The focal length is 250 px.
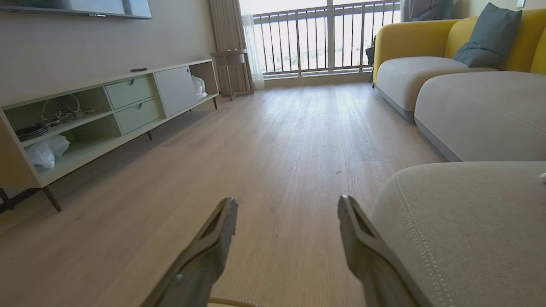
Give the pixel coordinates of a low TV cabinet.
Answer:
(87, 123)

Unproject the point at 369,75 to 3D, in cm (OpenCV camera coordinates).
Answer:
(128.2, -103.3, 334.0)

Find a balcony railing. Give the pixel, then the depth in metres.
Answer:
[326,36], 3.383 metres

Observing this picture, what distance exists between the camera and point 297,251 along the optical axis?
77.0cm

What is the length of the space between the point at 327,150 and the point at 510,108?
2.712 feet

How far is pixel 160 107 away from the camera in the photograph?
1.82 meters

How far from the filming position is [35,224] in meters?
1.10

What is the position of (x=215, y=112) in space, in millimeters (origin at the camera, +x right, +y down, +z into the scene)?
(-592, -420, 2655)

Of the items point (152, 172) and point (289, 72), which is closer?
point (152, 172)

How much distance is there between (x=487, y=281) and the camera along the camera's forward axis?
231mm

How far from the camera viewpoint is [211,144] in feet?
5.80

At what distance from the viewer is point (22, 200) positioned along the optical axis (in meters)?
1.32

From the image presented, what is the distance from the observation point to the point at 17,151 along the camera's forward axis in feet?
3.24

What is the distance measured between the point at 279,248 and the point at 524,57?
161.8 cm

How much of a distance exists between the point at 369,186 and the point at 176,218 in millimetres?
801

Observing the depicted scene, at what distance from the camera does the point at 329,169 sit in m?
1.22

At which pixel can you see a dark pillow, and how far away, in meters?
[489, 36], 1.425 meters

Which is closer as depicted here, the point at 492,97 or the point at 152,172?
the point at 492,97

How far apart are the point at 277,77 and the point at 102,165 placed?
2.60 m

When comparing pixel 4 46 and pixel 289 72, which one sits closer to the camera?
pixel 4 46
